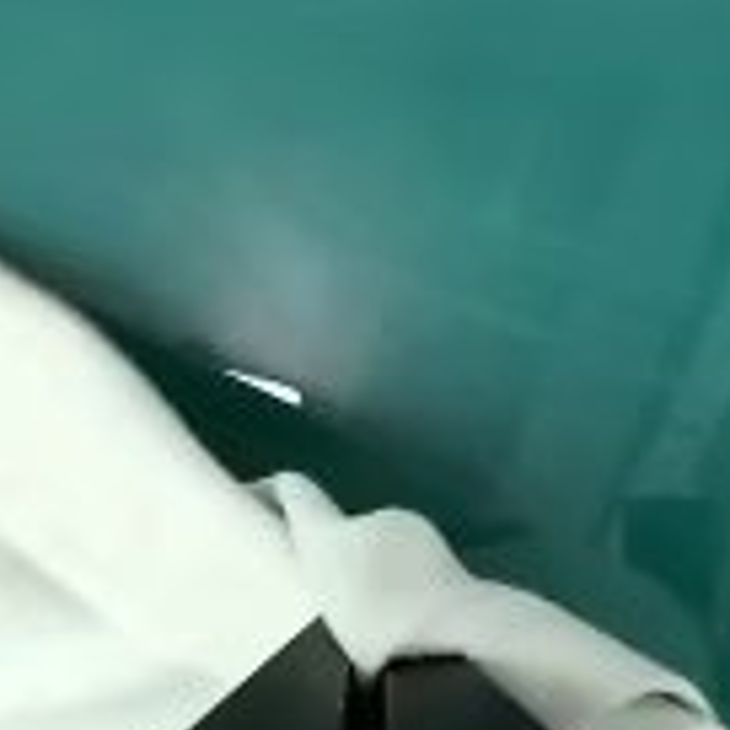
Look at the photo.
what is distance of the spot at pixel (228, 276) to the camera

Around 271 mm.

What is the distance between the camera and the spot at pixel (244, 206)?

Around 269 mm.

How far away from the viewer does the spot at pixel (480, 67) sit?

Around 259 mm.

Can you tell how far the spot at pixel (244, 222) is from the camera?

Around 269 mm.

